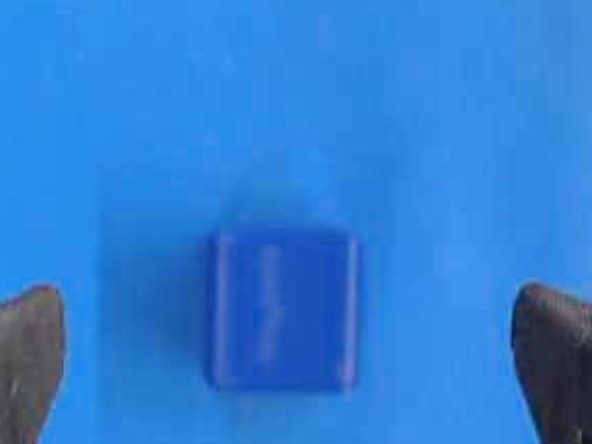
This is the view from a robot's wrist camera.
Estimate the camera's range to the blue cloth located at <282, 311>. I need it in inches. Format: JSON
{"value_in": 12.9}
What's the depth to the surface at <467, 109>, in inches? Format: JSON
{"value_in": 14.7}
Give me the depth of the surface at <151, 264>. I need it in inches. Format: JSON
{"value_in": 14.4}
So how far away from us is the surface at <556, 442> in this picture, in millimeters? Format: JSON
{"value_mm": 149}
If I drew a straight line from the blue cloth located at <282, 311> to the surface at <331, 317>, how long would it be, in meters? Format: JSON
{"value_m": 0.012}
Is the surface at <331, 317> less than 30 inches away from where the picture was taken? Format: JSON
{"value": true}
